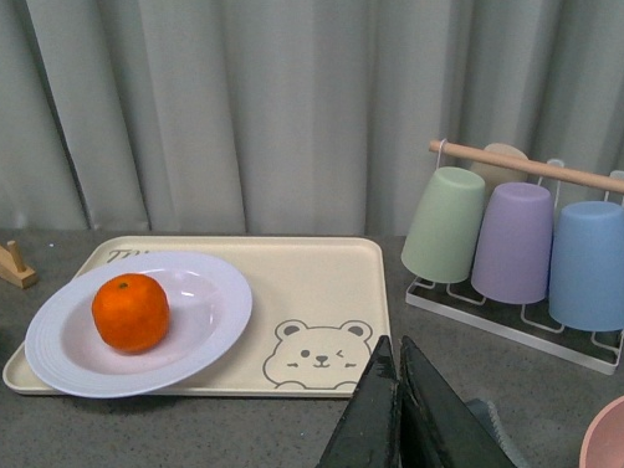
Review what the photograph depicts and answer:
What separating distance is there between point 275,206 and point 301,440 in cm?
36.2

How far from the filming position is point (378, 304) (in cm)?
57.4

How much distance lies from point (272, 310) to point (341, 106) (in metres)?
0.269

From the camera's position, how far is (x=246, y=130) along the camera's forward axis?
658mm

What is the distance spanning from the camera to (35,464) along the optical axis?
41.5cm

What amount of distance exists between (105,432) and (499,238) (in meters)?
0.401

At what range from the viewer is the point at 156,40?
22.79 inches

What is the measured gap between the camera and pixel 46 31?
0.577 m

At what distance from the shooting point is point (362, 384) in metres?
0.084

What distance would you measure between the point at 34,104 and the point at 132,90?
128mm

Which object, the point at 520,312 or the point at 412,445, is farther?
the point at 520,312

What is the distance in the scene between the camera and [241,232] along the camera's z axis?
73.7cm

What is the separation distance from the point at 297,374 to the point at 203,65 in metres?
0.376

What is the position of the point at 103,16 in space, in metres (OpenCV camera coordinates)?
(-0.247, -0.259, 0.602)

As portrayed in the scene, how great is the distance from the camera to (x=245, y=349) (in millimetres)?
522

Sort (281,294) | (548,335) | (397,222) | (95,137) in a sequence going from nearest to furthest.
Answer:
(548,335)
(281,294)
(95,137)
(397,222)

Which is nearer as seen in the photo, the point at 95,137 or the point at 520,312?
the point at 520,312

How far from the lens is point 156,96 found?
61.4 cm

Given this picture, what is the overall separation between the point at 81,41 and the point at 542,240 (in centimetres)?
55.6

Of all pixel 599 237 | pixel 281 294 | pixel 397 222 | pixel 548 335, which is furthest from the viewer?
pixel 397 222

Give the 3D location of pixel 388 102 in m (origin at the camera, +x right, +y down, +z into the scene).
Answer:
(0.101, -0.173, 0.647)

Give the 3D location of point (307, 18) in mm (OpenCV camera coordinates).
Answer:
(-5, -245, 561)

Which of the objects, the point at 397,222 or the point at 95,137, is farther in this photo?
the point at 397,222
